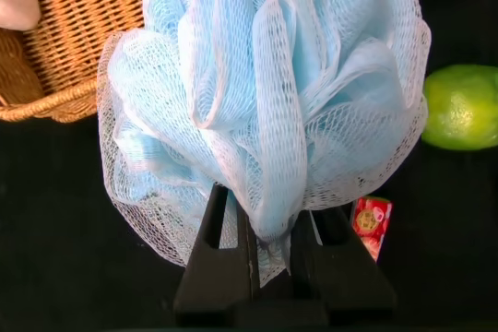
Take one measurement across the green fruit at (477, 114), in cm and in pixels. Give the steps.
Actual size ≈ 5.9 cm
Endpoints: (476, 148), (479, 65)
Size in pixels = √((479 − 476)² + (148 − 65)²) = 83 px
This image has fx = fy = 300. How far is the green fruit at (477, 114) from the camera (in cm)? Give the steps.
Distance from the camera = focal length × actual size / size in pixels = 300 × 5.9 / 83 = 21.3 cm
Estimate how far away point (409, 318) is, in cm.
27.7
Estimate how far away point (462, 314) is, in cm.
27.3
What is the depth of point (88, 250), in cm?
29.8
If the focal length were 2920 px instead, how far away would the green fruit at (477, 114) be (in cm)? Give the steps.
Distance from the camera = focal length × actual size / size in pixels = 2920 × 5.9 / 83 = 207.6 cm
